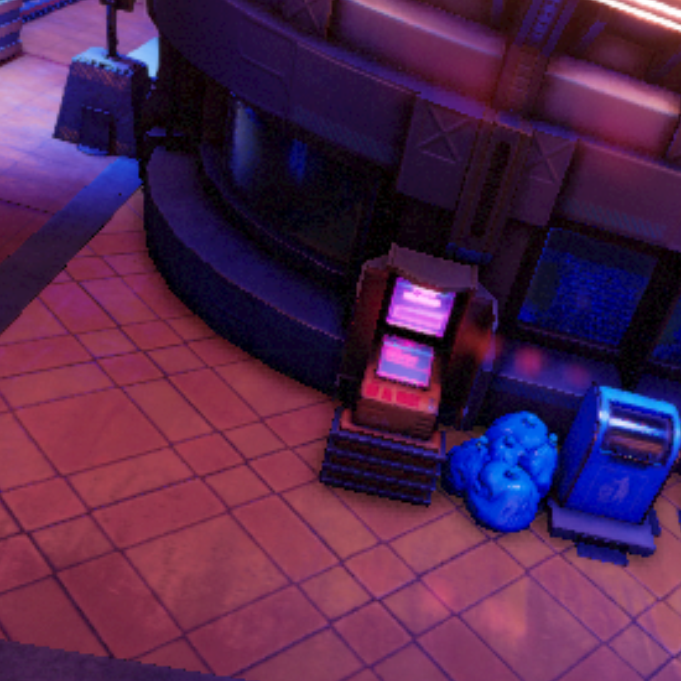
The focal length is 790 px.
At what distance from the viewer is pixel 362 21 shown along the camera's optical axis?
6.95 meters

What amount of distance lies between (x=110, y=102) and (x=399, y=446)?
7186 millimetres

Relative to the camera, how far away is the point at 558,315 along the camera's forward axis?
26.7 feet

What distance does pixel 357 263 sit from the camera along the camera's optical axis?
7481mm

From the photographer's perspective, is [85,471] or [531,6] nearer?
[531,6]

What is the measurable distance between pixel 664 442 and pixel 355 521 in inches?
111

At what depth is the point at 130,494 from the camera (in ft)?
21.1

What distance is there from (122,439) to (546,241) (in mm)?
4280

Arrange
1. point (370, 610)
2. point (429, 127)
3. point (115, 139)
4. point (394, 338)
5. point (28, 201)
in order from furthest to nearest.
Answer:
point (115, 139) > point (28, 201) > point (394, 338) > point (429, 127) > point (370, 610)

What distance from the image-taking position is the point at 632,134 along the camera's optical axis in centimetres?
676

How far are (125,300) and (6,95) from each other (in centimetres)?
542

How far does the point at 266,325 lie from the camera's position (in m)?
8.11

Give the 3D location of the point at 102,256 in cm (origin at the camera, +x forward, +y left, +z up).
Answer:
(946, 245, 81)

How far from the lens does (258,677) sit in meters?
5.14

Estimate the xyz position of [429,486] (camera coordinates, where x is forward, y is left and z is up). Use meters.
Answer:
(6.70, -0.79, -1.28)

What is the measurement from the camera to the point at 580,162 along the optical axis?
6.66m

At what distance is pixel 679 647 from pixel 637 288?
3.64 m

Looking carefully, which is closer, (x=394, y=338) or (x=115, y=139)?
(x=394, y=338)

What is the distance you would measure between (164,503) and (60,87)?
29.5 ft

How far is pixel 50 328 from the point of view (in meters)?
8.12

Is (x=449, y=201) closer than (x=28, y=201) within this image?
Yes

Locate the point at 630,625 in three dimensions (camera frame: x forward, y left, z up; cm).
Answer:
(603, -241, -237)

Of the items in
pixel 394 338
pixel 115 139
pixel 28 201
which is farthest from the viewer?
pixel 115 139
